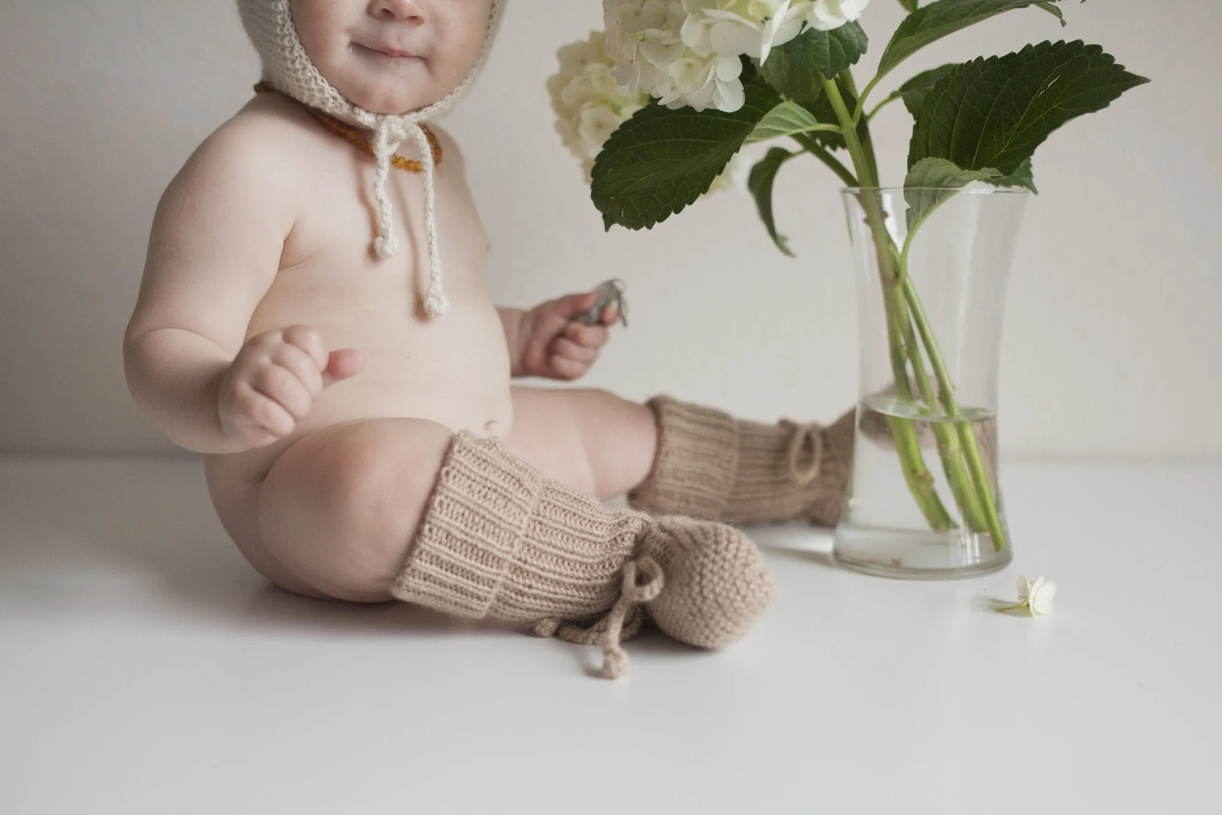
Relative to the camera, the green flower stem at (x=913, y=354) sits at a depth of 0.946 m.
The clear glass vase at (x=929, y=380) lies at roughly 0.955 m from the camera.
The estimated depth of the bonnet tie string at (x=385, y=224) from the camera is 0.934 m.
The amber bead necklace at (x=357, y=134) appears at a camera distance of 0.947 m.
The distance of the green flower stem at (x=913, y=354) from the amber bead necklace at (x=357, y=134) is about 0.302 m.
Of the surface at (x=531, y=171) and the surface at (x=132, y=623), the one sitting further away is the surface at (x=531, y=171).
